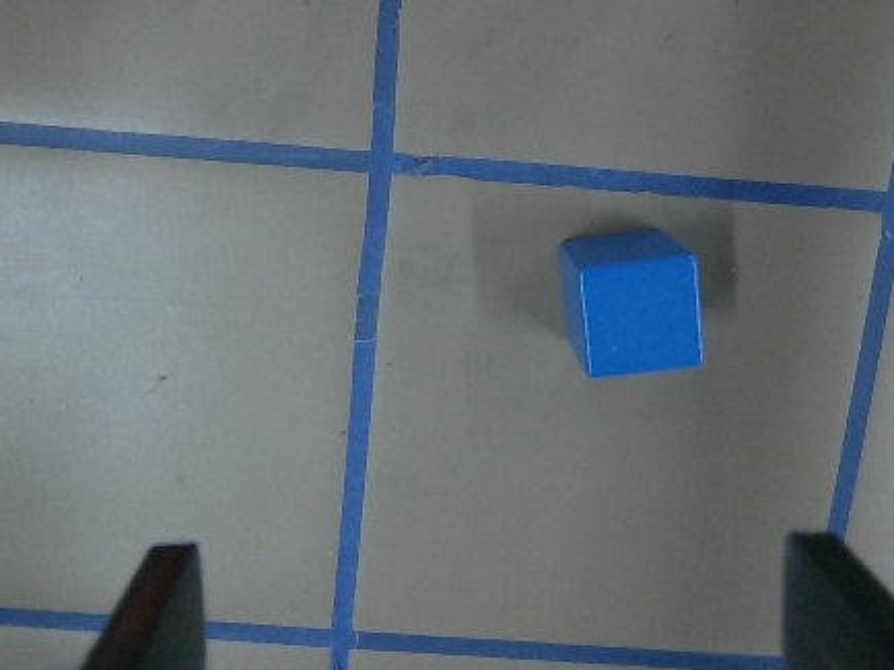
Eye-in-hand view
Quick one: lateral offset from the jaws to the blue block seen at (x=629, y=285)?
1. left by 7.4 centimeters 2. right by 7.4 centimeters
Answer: 2. right by 7.4 centimeters
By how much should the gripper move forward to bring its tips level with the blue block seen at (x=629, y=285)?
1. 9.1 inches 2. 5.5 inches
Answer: 1. 9.1 inches
